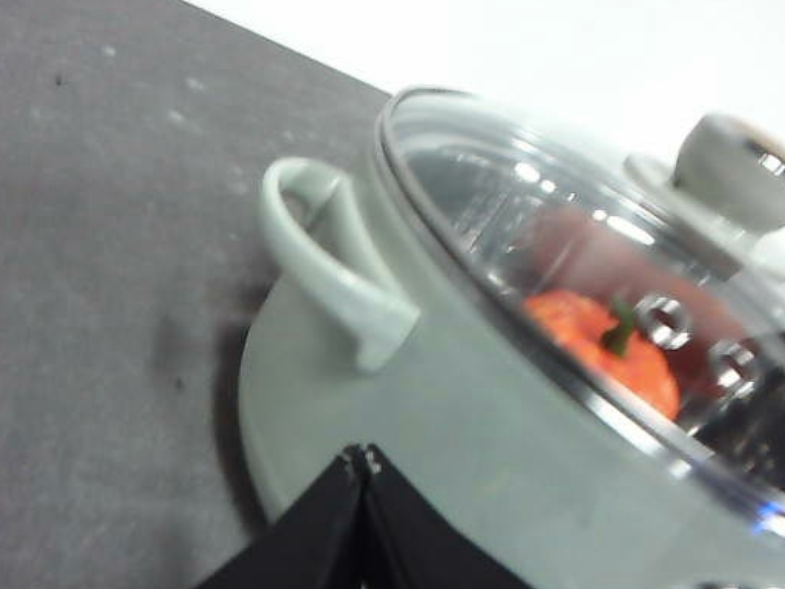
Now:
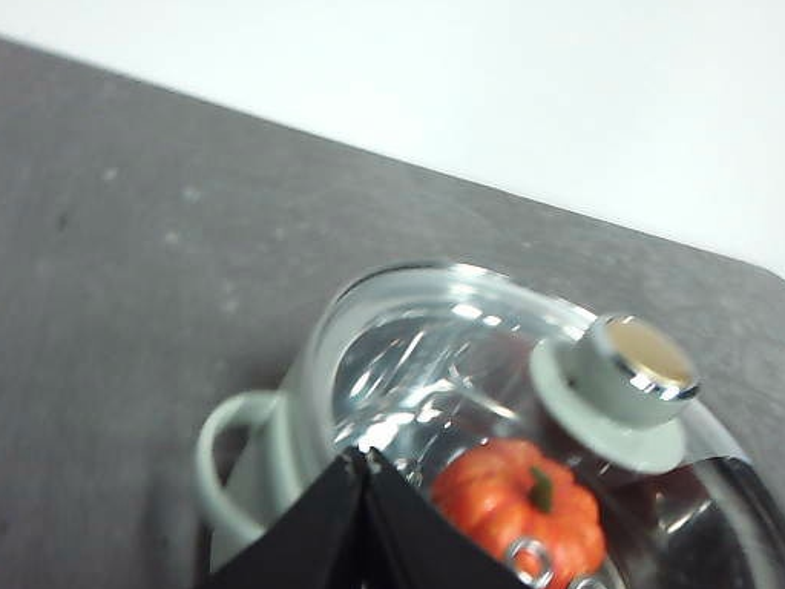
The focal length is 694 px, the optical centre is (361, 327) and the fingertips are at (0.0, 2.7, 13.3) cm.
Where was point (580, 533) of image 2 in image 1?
[655, 381]
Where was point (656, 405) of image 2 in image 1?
[784, 193]
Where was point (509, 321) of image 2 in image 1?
[565, 189]
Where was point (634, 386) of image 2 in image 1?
[764, 167]
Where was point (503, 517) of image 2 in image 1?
[580, 350]
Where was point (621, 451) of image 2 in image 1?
[739, 249]
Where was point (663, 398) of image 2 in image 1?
out of view
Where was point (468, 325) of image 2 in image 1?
[527, 188]
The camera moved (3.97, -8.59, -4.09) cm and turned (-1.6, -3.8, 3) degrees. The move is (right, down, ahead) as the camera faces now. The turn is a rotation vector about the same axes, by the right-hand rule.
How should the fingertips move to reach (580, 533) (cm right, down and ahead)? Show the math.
Match in image 1: (655, 381)
Lens distortion: small
With the camera's turn undone = (655, 381) rotated by (1.6, 3.8, -3) degrees = (712, 346)
Disparity in y = 346 - 533 = -187 px
Pixels from centre = 346 - 327 = 19 px
Depth = (focal length × move down - pixels from centre × move ahead) / disparity = (694 × (-8.59) - 19 × (-4.09)) / (-187) = (-5961.46 - (-77.71)) / (-187) = -5883.75 / (-187) = 31.5 cm
Right of the camera ≈ 9.8 cm
Down from the camera ≈ 9.2 cm
From the fingertips = (right, down, depth) - fingertips = (9.8, 9.2, 31.5) - (0.0, 2.7, 13.3) = (9.8, 6.5, 18.2) cm
If I closed now, would that point be between the fingertips? no
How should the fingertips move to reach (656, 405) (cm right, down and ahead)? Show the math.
Match in image 1: (784, 193)
Lens distortion: small
With the camera's turn undone = (784, 193) rotated by (1.6, 3.8, -3) degrees = (844, 142)
Disparity in y = 142 - 405 = -263 px
Pixels from centre = 142 - 327 = -185 px
Depth = (focal length × move down - pixels from centre × move ahead) / disparity = (694 × (-8.59) - (-185) × (-4.09)) / (-263) = (-5961.46 - 756.65) / (-263) = -6718.11 / (-263) = 25.5 cm
Right of the camera = (x - centre x) × depth / focal length = (656 - 361) × 25.5 / 694 = 10.8 cm
Down from the camera = (y - centre y) × depth / focal length = (405 - 327) × 25.5 / 694 = 2.9 cm
From the fingertips = (right, down, depth) - fingertips = (10.8, 2.9, 25.5) - (0.0, 2.7, 13.3) = (10.8, 0.2, 12.2) cm
If I closed now, would that point be between the fingertips? no
